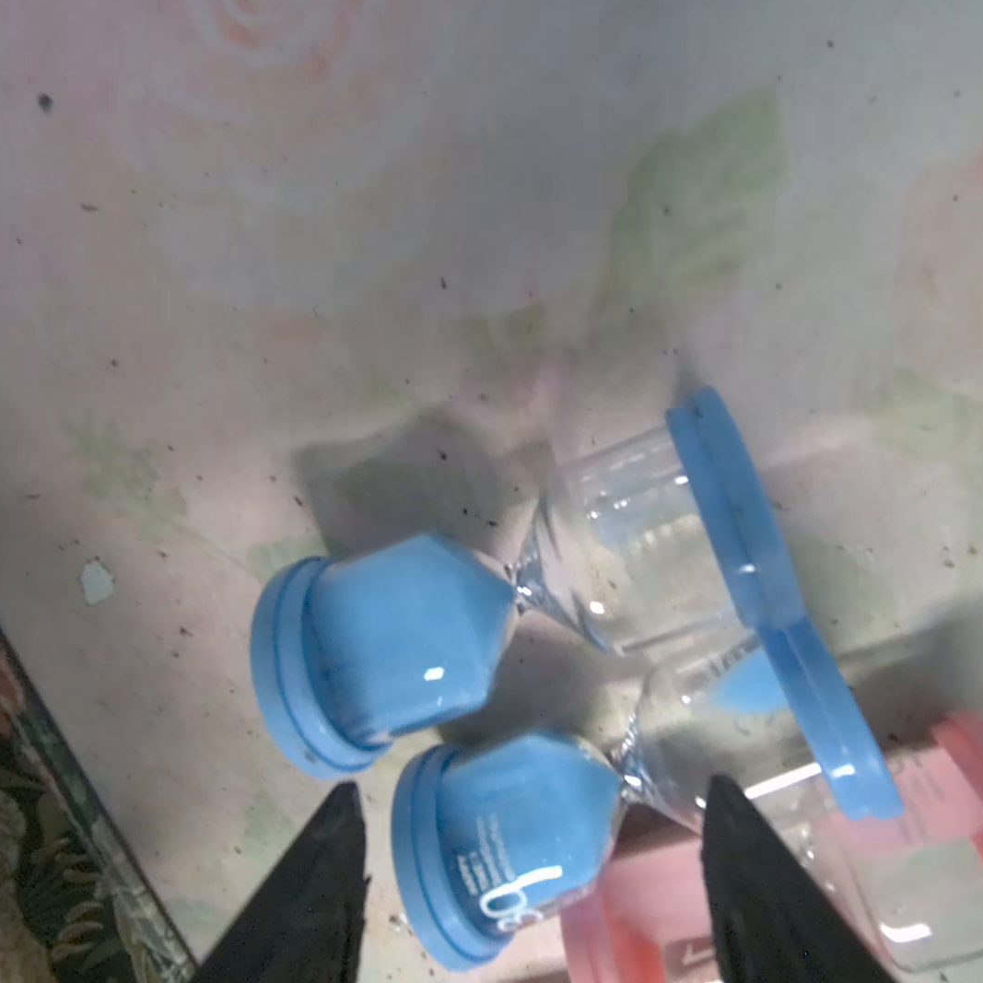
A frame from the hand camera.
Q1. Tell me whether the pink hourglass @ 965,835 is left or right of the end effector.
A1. right

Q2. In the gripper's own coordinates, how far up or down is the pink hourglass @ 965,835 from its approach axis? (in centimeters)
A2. down 5.1 cm

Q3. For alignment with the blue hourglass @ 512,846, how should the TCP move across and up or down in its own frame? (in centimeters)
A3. left 0.1 cm, then down 4.5 cm

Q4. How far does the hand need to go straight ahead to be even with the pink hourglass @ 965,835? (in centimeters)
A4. 2.9 cm

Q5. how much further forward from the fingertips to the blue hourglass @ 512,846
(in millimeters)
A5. 22 mm

